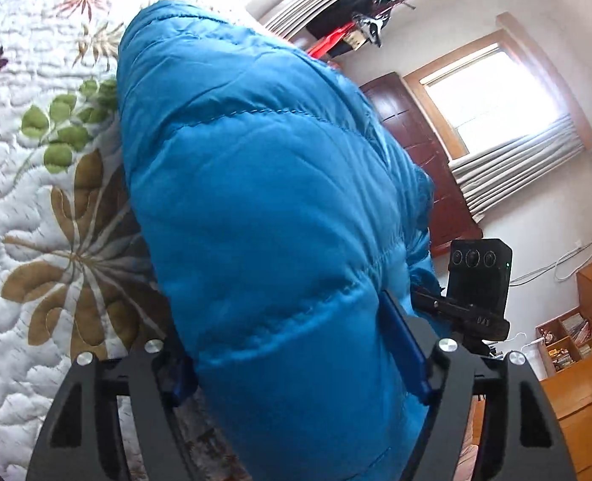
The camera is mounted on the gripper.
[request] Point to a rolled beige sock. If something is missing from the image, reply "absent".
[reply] absent
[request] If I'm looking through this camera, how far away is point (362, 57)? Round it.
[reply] roughly 1.96 meters
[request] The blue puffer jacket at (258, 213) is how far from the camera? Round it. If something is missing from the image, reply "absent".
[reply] roughly 0.07 meters
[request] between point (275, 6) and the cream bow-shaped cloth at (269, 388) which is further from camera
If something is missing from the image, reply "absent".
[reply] absent
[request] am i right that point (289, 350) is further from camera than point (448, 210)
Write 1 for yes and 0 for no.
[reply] 0
